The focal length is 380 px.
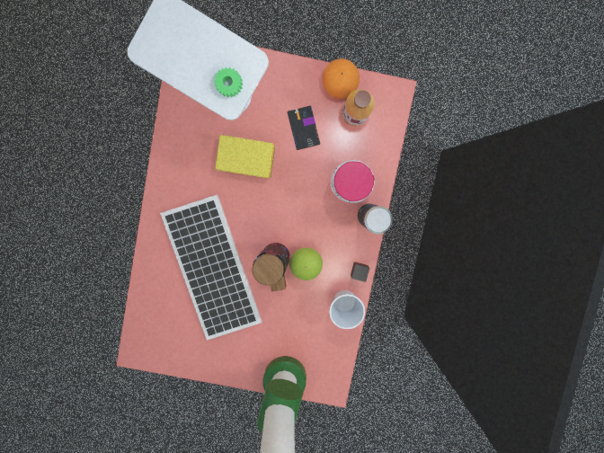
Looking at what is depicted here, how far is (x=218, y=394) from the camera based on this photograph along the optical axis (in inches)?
71.99

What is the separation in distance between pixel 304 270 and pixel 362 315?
15.4 centimetres

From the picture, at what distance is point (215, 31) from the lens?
23.12 inches

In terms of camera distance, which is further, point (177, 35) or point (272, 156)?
point (272, 156)

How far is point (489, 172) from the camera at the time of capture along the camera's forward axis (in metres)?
1.156

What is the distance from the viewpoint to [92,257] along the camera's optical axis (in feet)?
5.867

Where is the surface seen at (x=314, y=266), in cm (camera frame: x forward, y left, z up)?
(79.9, -2.6, -8.4)

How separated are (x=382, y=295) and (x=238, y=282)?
1.051 metres

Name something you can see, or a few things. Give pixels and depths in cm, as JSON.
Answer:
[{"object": "gear", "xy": [226, 75], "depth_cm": 57.8}, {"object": "sponge", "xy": [244, 156], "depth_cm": 80.6}, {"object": "jar", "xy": [270, 264], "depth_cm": 71.0}]

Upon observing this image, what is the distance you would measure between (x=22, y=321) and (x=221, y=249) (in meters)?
1.525

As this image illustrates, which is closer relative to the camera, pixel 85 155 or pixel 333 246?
pixel 333 246

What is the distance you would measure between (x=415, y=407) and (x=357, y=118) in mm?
1572

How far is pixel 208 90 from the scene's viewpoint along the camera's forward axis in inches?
23.46

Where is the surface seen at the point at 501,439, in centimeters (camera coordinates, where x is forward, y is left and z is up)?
(83.0, -44.4, -47.5)

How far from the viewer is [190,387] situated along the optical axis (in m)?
1.831

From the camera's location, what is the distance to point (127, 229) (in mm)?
1770

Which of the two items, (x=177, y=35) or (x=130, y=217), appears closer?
(x=177, y=35)

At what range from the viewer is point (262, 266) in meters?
0.711
